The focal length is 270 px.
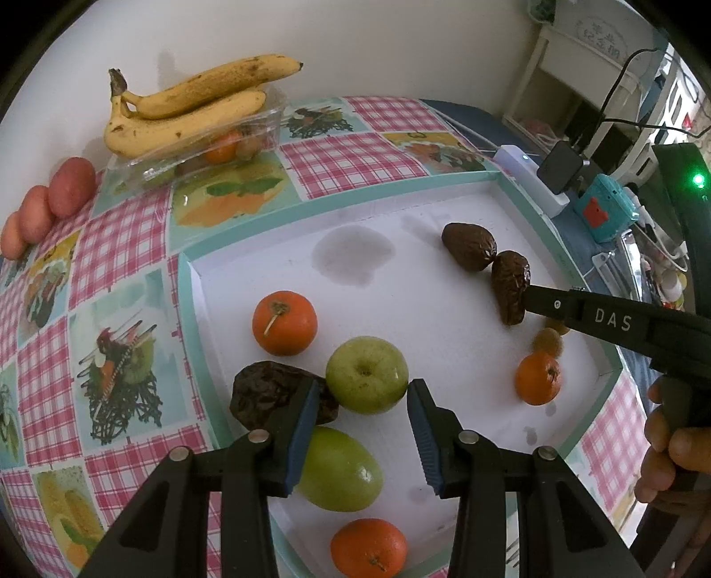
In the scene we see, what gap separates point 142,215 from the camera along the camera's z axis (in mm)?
184

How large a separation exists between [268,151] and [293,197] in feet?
0.308

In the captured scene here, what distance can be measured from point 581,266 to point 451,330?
224 mm

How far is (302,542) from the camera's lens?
11.1 centimetres

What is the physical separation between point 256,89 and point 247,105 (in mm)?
35

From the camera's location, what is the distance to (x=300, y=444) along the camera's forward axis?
78 millimetres

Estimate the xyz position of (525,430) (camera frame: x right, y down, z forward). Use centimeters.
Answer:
(11.9, 8.4, 15.6)

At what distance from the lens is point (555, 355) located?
0.170 meters

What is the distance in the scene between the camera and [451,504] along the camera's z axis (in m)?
0.131

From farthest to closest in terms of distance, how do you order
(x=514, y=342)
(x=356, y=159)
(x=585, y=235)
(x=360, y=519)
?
(x=585, y=235) > (x=356, y=159) > (x=514, y=342) > (x=360, y=519)

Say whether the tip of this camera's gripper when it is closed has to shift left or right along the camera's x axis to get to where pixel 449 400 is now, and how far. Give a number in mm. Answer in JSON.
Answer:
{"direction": "right", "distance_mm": 56}

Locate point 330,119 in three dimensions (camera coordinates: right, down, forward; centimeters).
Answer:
(-3.8, -24.8, 28.6)

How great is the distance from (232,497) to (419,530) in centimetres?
13.4

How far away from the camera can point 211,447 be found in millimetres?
129

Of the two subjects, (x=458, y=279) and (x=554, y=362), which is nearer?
(x=554, y=362)

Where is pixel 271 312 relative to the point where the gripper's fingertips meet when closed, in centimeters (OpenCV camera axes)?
(-4.4, -3.5, 0.2)

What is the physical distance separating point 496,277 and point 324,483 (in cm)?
17.2

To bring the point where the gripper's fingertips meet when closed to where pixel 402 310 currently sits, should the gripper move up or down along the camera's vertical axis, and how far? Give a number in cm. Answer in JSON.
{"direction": "up", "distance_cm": 3.6}

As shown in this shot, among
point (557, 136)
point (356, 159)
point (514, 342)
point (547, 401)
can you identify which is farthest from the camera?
point (557, 136)

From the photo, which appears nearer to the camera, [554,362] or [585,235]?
[554,362]

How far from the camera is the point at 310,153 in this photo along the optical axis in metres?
0.243

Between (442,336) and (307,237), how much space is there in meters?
0.117

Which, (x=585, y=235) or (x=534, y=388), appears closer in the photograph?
(x=534, y=388)

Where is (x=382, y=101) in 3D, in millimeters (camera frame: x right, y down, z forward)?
(35, -320, 323)

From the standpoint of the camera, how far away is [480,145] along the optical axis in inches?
12.46

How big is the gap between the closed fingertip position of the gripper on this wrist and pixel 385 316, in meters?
0.056

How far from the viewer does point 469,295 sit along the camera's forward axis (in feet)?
0.624
